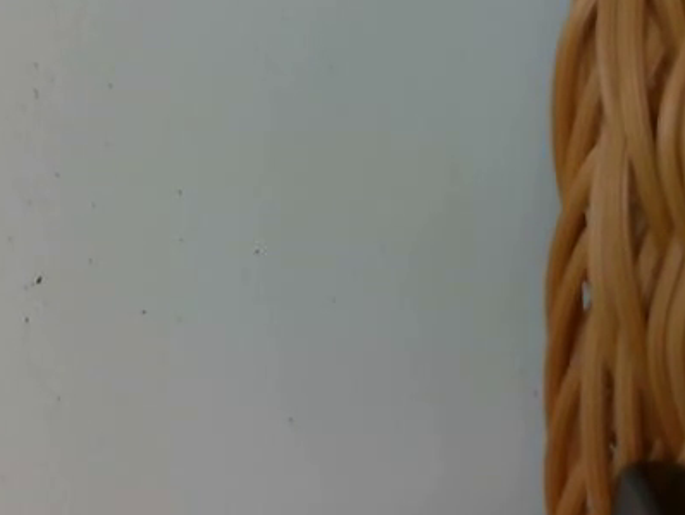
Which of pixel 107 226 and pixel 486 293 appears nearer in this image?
pixel 107 226

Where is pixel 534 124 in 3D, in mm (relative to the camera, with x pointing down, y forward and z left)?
(-33, 262, -48)

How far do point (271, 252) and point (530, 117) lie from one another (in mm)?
80

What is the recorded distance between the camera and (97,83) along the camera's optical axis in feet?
0.667

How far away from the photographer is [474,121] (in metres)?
0.252

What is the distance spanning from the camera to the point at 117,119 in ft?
0.675

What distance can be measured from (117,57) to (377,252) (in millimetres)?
72

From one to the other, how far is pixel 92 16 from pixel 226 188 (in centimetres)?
4.3

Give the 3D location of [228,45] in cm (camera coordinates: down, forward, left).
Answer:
(-4.4, 21.7, 2.4)

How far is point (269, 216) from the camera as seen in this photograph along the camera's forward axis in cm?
22.3

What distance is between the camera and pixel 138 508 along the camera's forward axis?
0.209m

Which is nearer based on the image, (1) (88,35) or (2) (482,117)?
(1) (88,35)

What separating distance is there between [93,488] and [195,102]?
7.8 centimetres

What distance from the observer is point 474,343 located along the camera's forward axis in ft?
0.831

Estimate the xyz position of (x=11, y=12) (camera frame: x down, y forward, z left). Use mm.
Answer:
(-45, 195, 61)

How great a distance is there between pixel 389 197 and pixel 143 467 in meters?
0.080

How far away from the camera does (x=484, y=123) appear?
25.4cm

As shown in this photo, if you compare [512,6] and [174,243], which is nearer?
[174,243]

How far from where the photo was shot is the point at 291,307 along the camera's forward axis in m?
0.227

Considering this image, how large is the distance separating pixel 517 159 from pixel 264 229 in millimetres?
72

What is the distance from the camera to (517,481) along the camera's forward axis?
0.857 feet
